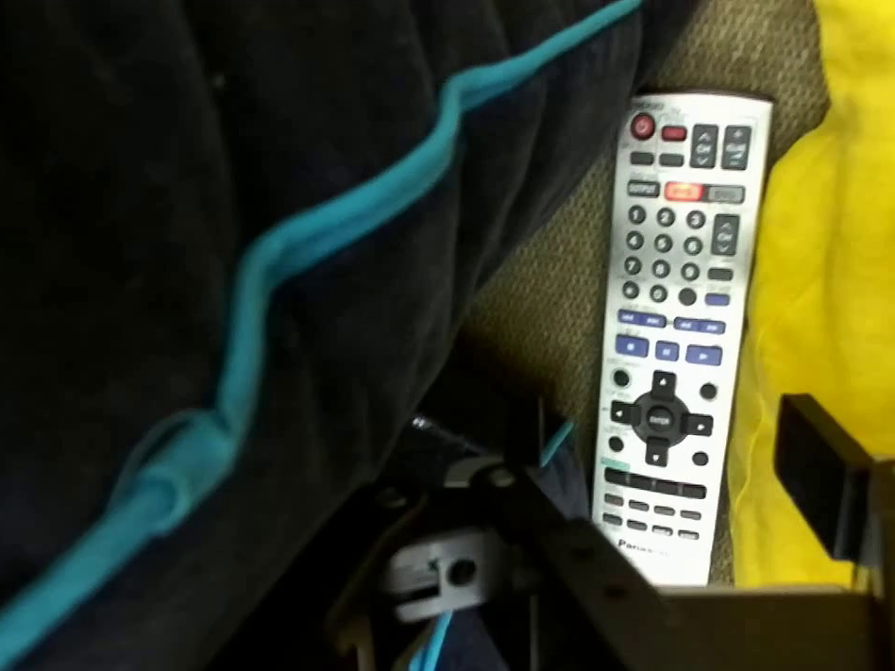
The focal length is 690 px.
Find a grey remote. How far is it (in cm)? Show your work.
Pixel: (670, 329)
Edges: (604, 327), (741, 345)
Size in pixels = sqrt((741 - 604)**2 + (345 - 327)**2) = 138 px
True size ~ 5.0 cm
Depth = focal length * true size / size in pixels = 690 * 5.0 / 138 = 25.0 cm
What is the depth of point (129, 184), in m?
0.069
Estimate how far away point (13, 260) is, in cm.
5.8
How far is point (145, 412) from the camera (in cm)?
6.8
